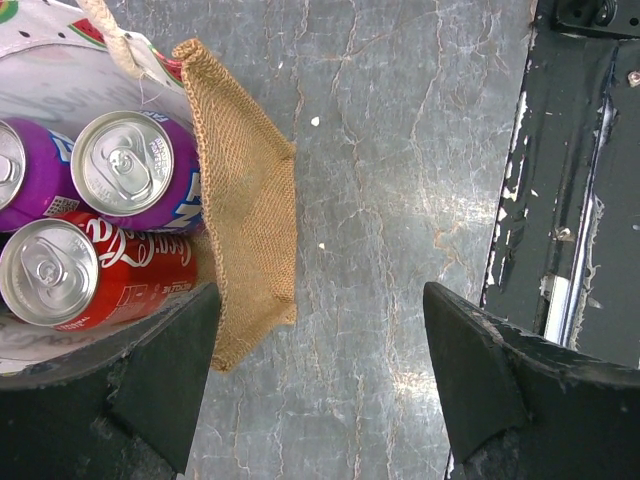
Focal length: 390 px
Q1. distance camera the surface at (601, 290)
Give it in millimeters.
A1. Roughly 278 millimeters from the viewpoint.

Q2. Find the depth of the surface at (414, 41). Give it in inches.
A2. 12.0 inches, roughly.

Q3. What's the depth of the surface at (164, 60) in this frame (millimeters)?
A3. About 158 millimeters.

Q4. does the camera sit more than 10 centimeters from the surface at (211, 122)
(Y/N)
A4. Y

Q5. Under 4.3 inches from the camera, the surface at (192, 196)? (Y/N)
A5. N

